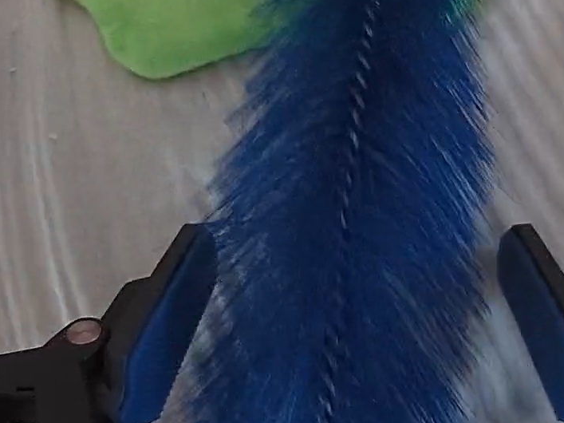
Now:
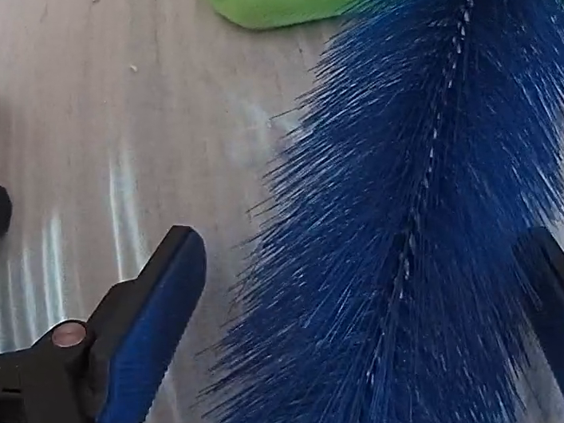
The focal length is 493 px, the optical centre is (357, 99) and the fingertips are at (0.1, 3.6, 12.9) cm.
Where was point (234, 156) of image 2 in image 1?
[156, 209]
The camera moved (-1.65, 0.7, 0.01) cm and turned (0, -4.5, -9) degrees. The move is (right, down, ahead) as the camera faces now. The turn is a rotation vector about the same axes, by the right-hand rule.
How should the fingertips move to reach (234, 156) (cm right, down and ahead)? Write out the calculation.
Match in image 1: (156, 209)
Lens distortion: too large to triangulate
Estimated depth ~ 13.3 cm
Right of the camera = (x - centre x) * depth / focal length = (234 - 357) * 13.3 / 493 = -3.3 cm
Down from the camera = (y - centre y) * depth / focal length = (156 - 99) * 13.3 / 493 = 1.5 cm
From the fingertips = (right, down, depth) - fingertips = (-3.3, 1.5, 13.3) - (0.1, 3.6, 12.9) = (-3.4, -2.1, 0.4) cm
Between the fingers? no
